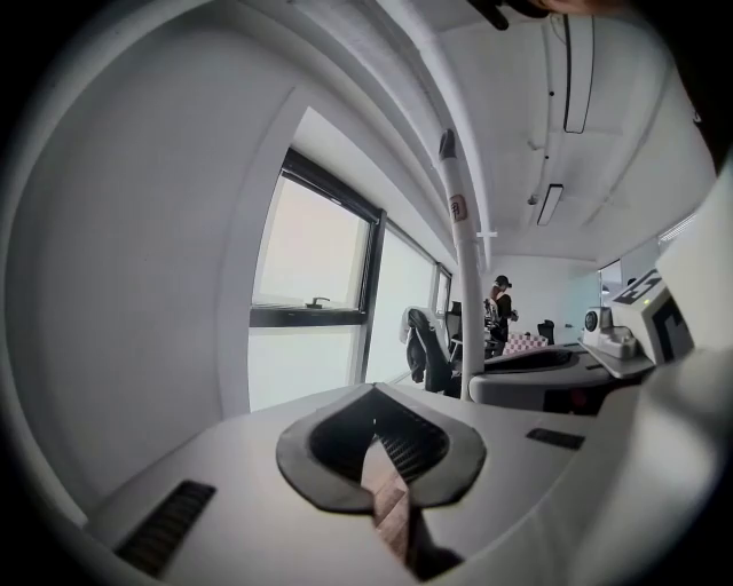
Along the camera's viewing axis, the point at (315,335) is 105.8cm out.
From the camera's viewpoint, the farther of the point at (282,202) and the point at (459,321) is the point at (459,321).
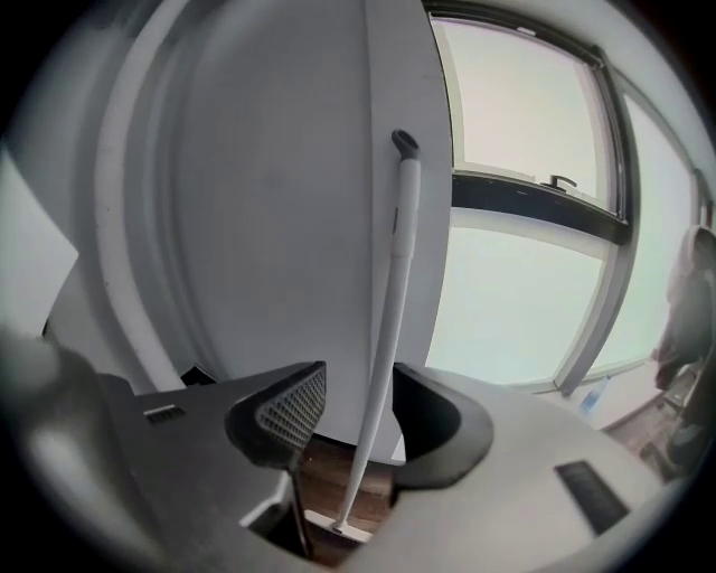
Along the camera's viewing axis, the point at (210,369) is 62.6cm out.
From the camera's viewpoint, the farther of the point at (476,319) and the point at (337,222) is the point at (476,319).
